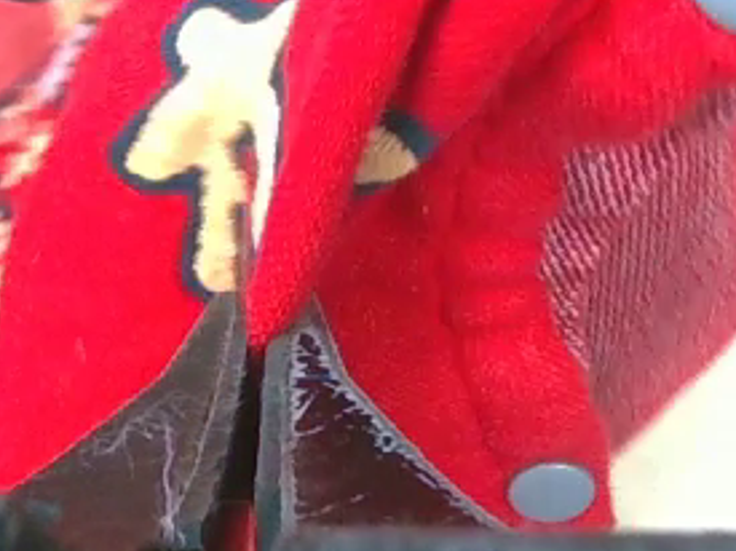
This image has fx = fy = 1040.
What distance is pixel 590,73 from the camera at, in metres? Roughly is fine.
Looks like 0.12 m.

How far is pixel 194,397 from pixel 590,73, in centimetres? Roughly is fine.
Somewhere around 6 cm.

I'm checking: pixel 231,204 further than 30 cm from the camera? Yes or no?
No

